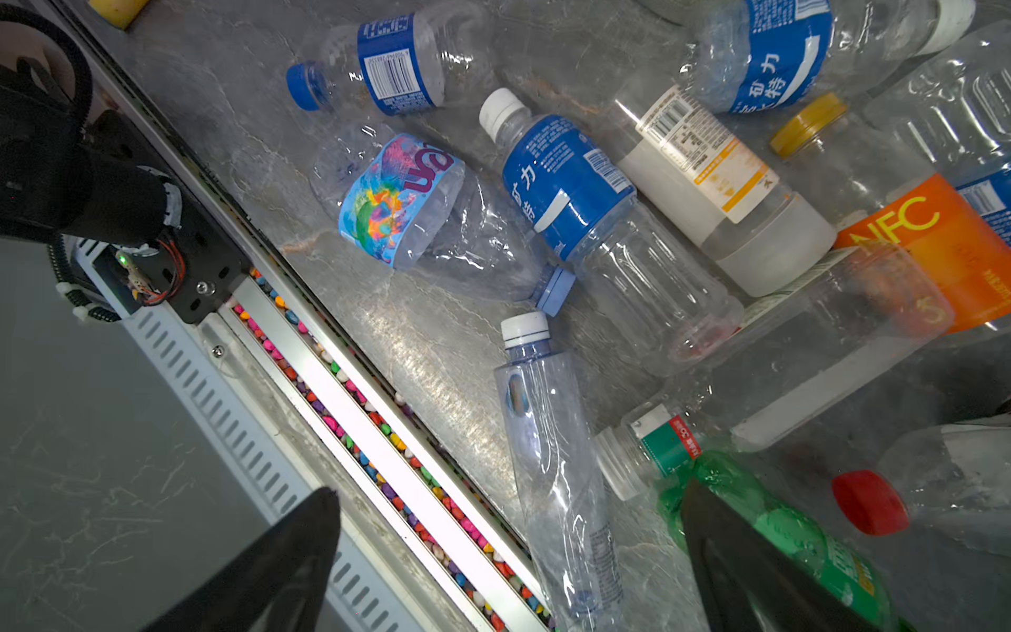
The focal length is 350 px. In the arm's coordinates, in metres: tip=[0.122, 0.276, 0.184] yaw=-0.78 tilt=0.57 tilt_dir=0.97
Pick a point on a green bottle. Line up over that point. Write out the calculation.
Green bottle: pixel (823, 556)
Going straight down, the gripper lands at: (531, 410)
Offset right in the image ≈ 0.159 m
Offset up in the image ≈ -0.071 m
Image right, in the arm's axes = (cos(yaw), sin(yaw)) = (cos(-0.78), sin(-0.78)) = (0.711, -0.703)
Image up, in the arm's axes = (-sin(yaw), cos(yaw)) = (0.703, 0.711)
Move = offset right · image right + offset up · image up = 0.159 · (0.711, -0.703) + (-0.071) · (0.703, 0.711) = (0.063, -0.162) m
Goal = tip + move = (0.122, 0.276) + (0.063, -0.162) = (0.185, 0.114) m
Distance to move = √(0.063² + (-0.162)²) = 0.174 m
Lined up before moving (within 0.02 m)? 0.174 ≥ 0.02, so no
